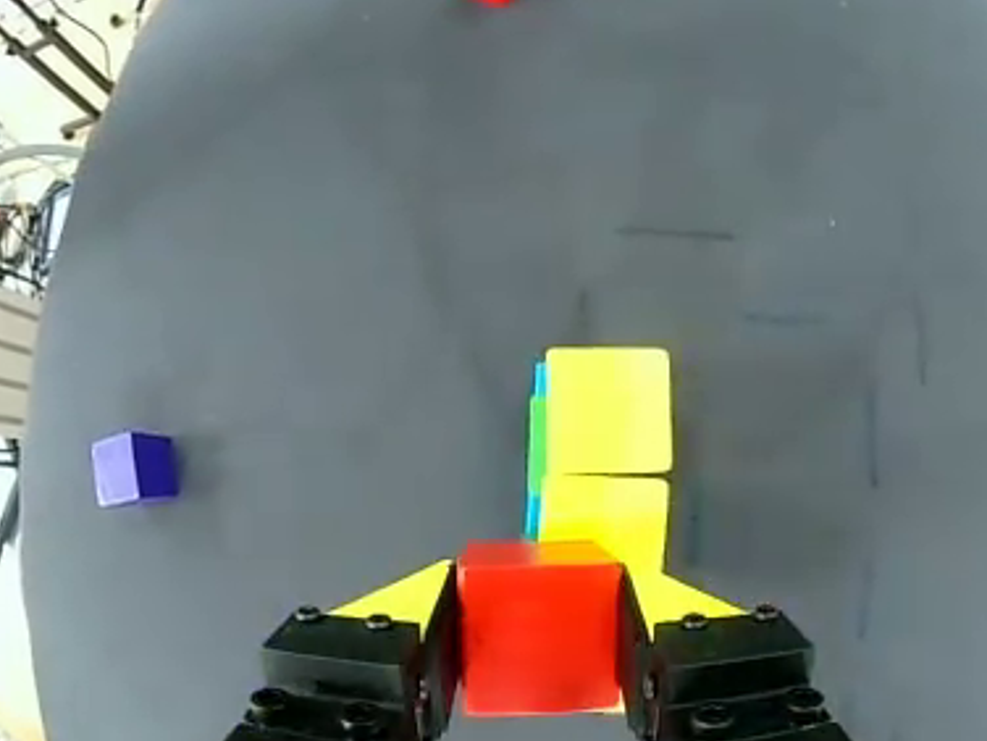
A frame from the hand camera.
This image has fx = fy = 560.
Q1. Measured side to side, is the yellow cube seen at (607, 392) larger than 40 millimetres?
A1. no

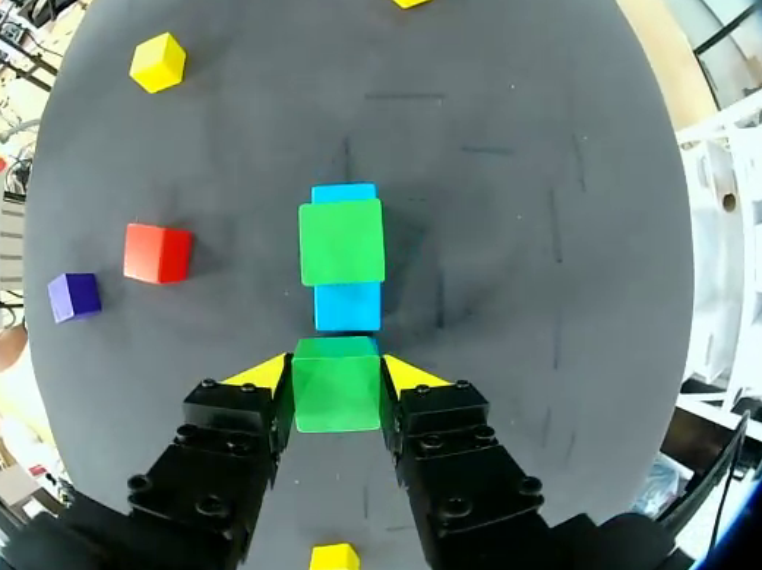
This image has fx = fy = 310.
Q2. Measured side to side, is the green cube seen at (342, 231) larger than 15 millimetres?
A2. yes

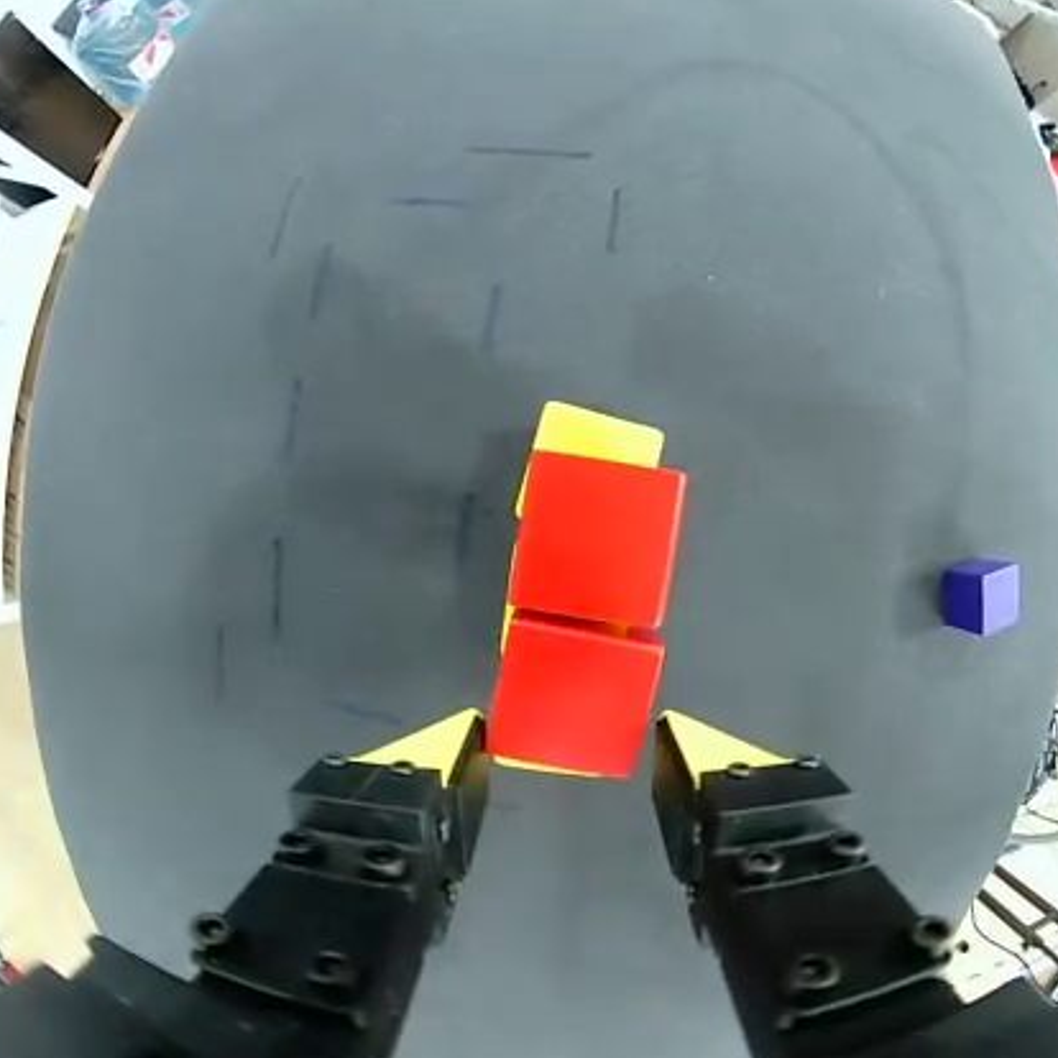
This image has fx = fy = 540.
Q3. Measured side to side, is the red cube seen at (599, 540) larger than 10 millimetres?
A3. yes

